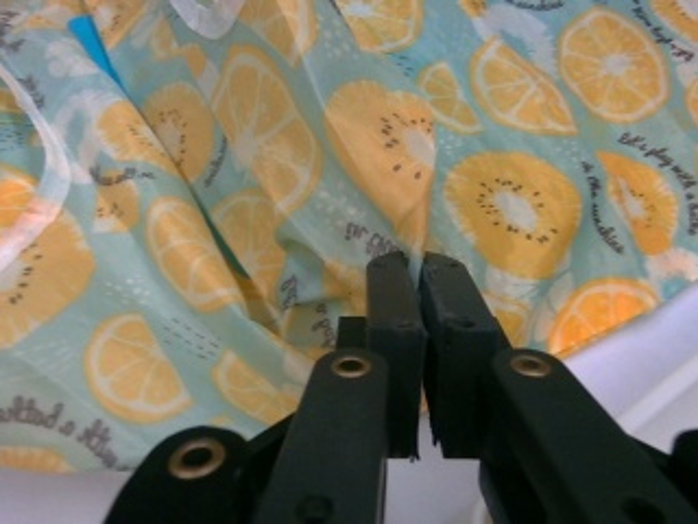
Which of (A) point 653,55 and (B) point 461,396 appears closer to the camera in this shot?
(B) point 461,396

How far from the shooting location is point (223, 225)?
166mm

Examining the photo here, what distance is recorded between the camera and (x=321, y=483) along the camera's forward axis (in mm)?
51

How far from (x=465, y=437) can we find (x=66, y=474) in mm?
116

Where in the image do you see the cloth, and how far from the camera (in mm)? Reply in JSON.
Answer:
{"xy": [520, 208], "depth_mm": 151}

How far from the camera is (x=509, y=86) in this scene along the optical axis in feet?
0.572

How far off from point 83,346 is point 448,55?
159 mm

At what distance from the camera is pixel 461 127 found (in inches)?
6.54

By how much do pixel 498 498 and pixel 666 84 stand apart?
19.7cm

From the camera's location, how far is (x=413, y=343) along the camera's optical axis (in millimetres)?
80

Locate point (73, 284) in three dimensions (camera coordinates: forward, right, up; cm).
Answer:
(15.1, -8.6, -0.7)

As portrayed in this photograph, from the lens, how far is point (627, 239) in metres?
0.159

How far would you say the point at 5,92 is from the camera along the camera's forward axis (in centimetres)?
20.9

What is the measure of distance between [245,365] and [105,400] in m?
0.036

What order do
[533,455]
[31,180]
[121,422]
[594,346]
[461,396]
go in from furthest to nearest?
[31,180]
[594,346]
[121,422]
[461,396]
[533,455]

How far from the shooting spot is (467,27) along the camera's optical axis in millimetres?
185

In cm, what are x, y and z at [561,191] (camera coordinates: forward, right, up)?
(15.7, 7.2, 2.4)

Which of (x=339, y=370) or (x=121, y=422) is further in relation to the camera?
(x=121, y=422)
